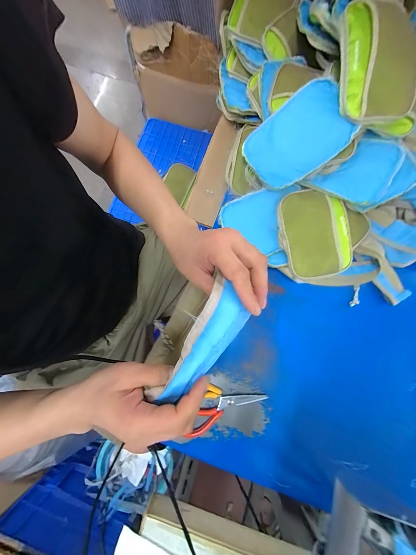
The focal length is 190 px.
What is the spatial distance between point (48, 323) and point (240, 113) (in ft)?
1.932

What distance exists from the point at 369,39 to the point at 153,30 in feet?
2.321

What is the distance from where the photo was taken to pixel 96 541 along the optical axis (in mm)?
537

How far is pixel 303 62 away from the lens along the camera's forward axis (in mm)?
422

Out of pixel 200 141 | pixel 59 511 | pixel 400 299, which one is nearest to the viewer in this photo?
pixel 400 299

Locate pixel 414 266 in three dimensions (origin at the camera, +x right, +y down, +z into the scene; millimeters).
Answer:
(558, -31, 518)

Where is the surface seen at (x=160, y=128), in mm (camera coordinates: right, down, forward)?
(-220, -692, 893)

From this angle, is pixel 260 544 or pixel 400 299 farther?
pixel 400 299

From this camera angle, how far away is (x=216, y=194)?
0.500 metres

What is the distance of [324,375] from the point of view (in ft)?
1.375

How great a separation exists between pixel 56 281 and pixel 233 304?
24.5cm

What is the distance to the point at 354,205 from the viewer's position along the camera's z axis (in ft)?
1.332

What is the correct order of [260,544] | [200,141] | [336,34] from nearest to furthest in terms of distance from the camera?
[260,544], [336,34], [200,141]

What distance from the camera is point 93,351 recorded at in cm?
40.3

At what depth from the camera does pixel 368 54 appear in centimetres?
32.0

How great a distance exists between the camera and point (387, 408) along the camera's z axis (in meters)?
0.391

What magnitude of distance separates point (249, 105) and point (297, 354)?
1.975 ft

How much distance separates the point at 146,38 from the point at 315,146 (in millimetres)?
774

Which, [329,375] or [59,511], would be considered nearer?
[329,375]

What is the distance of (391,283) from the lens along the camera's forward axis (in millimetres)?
431

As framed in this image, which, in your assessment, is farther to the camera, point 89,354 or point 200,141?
point 200,141

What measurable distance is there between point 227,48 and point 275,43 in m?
0.127

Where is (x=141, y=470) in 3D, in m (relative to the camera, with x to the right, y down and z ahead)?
(-0.237, 0.686, 0.683)
